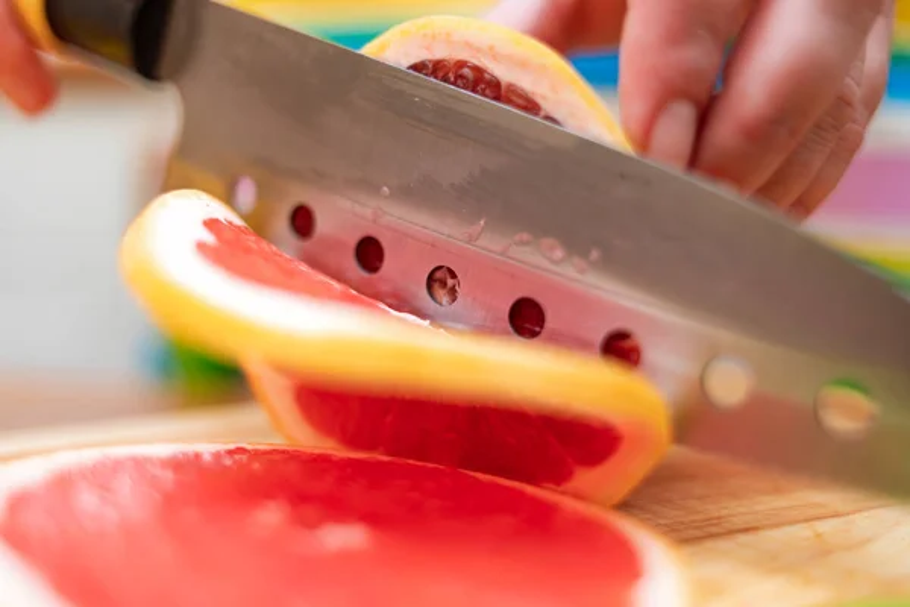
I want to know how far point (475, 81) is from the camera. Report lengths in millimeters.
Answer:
317 mm
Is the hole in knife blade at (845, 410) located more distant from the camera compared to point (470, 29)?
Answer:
no
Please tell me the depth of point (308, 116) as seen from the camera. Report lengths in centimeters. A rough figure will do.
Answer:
31 cm
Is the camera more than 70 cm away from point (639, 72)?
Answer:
no
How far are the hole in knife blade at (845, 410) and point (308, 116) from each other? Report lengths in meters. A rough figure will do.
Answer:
0.12 m
